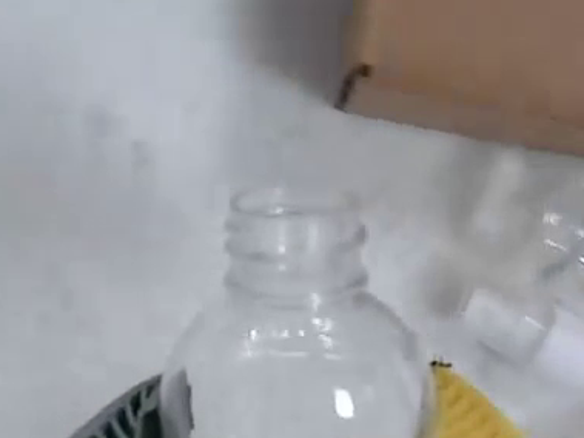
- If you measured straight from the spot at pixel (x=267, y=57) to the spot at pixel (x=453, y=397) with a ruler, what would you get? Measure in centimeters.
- Best guess: 13.2 cm.
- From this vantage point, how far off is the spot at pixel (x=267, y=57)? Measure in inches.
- The depth is 8.5 in.
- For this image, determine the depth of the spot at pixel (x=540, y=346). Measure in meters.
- Depth: 0.218 m.
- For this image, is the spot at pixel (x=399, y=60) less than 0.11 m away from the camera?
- No.
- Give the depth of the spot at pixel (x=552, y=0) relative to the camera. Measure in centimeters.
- That's 21.8 cm.
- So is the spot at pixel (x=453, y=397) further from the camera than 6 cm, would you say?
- Yes.
